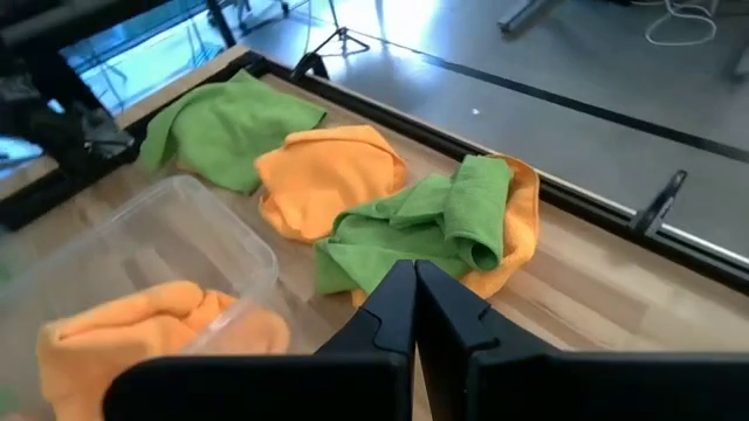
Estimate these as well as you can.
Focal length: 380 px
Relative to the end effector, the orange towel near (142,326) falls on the left.
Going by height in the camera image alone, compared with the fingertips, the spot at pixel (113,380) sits lower.
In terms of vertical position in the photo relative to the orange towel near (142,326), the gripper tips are further up.
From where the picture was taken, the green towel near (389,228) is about 41.8cm away.
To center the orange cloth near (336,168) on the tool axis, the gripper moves 7.0cm to the left and 6.8cm down.
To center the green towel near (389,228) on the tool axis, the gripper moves 0.3cm to the left and 11.0cm down.
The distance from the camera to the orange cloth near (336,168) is 49.6cm.
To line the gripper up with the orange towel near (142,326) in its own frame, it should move 22.3cm to the left and 15.9cm down.
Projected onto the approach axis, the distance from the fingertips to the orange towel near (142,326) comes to 18.0cm.
